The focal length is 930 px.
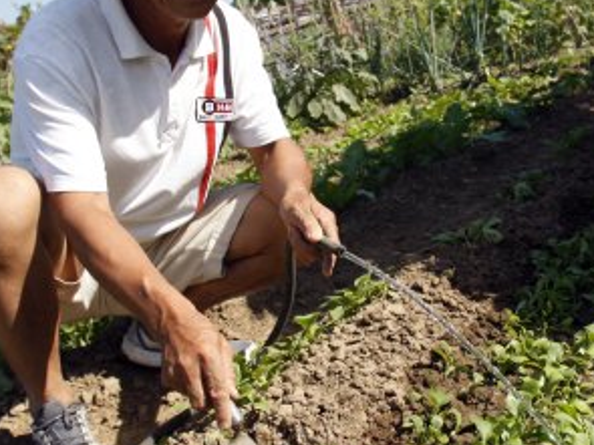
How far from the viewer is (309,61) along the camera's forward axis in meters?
7.50

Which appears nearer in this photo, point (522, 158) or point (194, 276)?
point (194, 276)

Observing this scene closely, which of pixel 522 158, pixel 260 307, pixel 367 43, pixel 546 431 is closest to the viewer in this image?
pixel 546 431

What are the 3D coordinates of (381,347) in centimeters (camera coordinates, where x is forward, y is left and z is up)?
(283, -26, -38)

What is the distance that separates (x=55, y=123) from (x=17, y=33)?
17.1 ft

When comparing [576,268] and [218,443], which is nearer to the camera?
[218,443]

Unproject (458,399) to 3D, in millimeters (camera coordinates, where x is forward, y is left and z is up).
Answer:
(2642, -459, -504)

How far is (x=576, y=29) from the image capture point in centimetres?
699

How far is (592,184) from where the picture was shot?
3.78 m

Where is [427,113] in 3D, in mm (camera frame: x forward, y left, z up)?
(5778, -821, 681)

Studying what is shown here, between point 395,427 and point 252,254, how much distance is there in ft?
2.86

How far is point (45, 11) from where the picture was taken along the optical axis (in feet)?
8.83

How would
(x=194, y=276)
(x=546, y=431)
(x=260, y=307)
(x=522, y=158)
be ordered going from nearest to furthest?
(x=546, y=431), (x=194, y=276), (x=260, y=307), (x=522, y=158)

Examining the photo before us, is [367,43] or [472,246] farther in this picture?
[367,43]

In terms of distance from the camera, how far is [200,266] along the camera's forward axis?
314cm

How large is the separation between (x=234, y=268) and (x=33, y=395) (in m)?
0.77

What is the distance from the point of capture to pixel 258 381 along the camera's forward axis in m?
2.77

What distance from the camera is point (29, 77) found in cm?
253

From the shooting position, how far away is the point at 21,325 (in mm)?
2703

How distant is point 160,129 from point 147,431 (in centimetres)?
96

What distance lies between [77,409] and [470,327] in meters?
1.22

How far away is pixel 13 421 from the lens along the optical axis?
306cm

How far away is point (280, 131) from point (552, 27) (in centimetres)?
487
